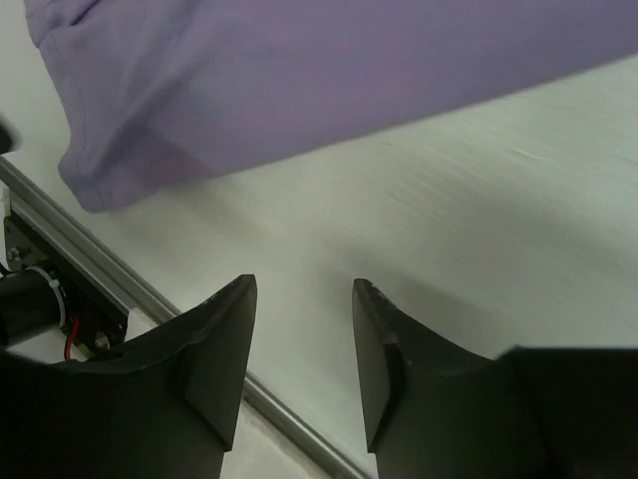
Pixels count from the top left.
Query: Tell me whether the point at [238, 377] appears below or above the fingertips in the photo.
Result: Below.
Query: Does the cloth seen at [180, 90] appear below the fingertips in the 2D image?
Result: No.
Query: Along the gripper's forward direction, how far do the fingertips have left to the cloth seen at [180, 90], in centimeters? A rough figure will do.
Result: Approx. 14 centimeters.
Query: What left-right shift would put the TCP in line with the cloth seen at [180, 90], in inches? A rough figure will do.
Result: 3 inches left.
